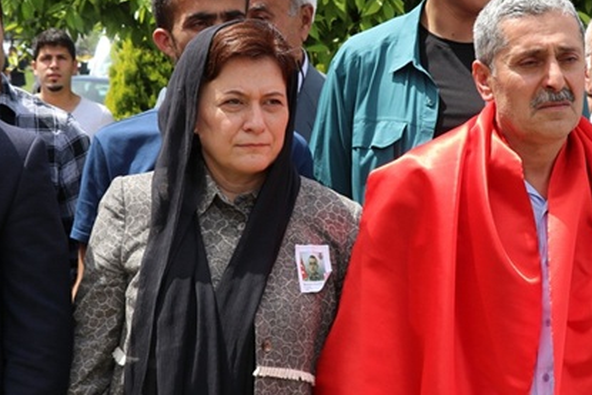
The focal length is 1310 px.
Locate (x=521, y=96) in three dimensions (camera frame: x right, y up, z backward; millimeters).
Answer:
(589, 265, -3410)

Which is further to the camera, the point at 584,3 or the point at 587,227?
the point at 584,3

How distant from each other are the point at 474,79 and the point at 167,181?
1036mm

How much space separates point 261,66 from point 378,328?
762 mm

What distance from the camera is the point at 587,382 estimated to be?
326cm

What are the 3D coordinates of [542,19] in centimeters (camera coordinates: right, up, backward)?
(65, 47, -342)

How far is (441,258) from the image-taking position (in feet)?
11.1

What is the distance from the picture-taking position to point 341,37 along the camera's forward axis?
6.62 meters

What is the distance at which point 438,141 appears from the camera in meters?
3.59

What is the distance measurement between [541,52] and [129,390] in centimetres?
137

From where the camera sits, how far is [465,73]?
433 cm

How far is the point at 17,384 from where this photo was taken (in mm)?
3452

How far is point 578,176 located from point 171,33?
156cm

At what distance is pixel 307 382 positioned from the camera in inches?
134

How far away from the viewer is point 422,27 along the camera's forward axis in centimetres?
453

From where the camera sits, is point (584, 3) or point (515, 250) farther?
point (584, 3)

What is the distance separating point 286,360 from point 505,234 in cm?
66

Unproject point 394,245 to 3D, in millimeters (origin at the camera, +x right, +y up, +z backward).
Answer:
(257, -127, -3423)

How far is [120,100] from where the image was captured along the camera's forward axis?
13.2 meters

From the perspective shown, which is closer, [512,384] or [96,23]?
[512,384]

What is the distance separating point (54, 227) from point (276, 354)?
722 mm
